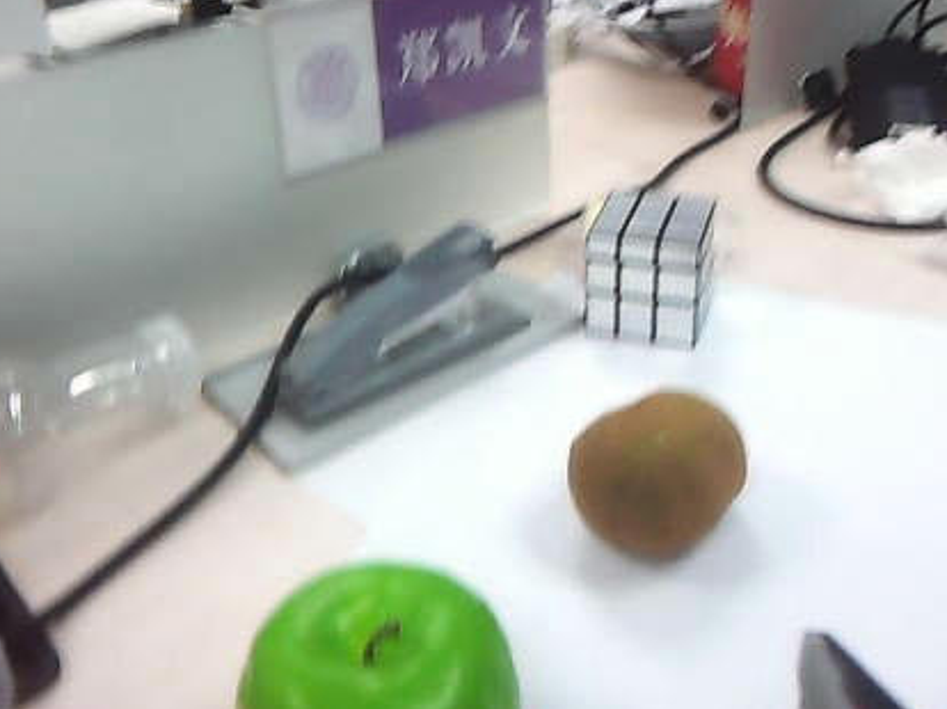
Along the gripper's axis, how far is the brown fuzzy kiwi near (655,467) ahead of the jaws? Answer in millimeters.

About 221 millimeters.

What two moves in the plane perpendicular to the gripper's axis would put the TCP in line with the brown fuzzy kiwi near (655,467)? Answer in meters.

Move 0.065 meters to the right and 0.176 meters down.

